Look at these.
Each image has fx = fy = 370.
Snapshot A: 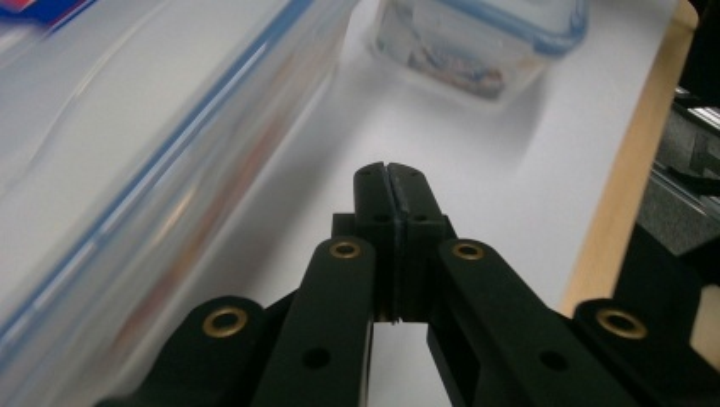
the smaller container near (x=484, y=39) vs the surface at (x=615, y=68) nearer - the smaller container near (x=484, y=39)
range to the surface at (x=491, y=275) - 0.070 m
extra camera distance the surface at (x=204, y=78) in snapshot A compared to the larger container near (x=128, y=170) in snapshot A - 0.025 m
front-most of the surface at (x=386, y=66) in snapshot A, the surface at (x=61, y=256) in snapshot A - the surface at (x=61, y=256) in snapshot A
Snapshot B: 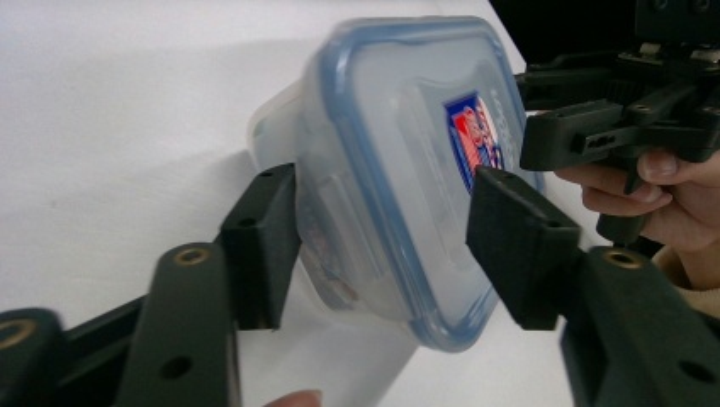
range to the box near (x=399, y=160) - 0.104 m
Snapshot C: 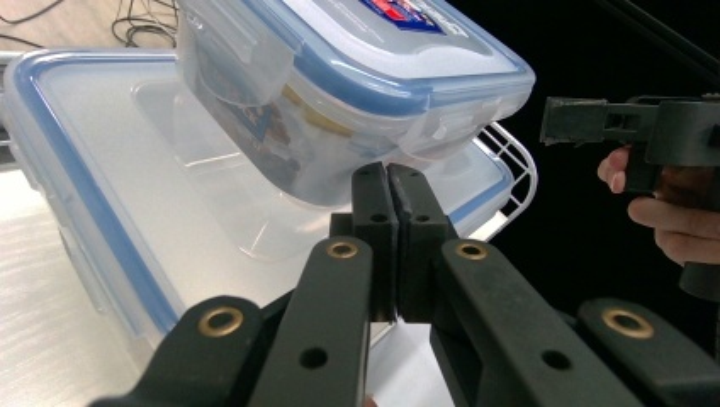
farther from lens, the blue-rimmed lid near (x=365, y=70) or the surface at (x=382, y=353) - the surface at (x=382, y=353)
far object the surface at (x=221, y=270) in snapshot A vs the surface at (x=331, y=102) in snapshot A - the surface at (x=331, y=102) in snapshot A
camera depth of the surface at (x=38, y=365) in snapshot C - 0.262 m
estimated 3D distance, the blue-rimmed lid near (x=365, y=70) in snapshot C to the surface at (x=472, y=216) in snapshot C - 0.102 m
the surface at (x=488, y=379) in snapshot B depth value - 0.174 m
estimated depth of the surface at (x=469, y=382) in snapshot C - 0.069 m
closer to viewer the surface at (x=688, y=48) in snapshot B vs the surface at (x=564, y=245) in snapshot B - the surface at (x=564, y=245) in snapshot B
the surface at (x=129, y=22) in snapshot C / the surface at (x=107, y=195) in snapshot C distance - 2.122 m
